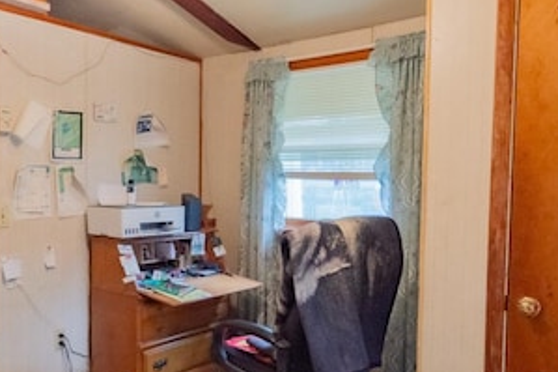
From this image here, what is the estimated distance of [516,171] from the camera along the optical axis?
1804 mm

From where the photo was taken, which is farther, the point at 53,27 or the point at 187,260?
the point at 187,260

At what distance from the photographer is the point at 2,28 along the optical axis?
2389 mm

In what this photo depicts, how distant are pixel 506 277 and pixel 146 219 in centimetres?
173

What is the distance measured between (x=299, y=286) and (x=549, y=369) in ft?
2.68

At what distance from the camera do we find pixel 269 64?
3.27 m

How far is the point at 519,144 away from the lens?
1.80m

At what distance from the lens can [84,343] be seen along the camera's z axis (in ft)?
9.23

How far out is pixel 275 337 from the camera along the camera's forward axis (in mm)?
2140

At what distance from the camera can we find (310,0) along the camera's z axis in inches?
112

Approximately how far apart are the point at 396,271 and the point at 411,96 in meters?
0.97

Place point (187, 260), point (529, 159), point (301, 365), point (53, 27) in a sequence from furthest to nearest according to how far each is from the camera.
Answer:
point (187, 260), point (53, 27), point (301, 365), point (529, 159)

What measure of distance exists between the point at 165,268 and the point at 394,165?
1.37m

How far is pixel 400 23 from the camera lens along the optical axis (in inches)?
115

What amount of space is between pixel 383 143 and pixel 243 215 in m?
0.97

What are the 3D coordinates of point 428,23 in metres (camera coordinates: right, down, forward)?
(0.50, -0.57, 1.96)

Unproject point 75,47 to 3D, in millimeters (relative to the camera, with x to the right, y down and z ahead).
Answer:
(-1117, -755, 2731)

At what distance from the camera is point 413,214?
2819 millimetres

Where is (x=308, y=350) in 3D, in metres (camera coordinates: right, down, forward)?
(0.10, 0.64, 2.06)

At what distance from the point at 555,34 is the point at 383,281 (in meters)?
1.08

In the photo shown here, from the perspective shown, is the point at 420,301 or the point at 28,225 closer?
the point at 420,301

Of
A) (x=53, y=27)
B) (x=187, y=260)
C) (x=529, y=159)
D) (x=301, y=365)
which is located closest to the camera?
(x=529, y=159)

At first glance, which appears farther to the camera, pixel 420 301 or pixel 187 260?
pixel 187 260
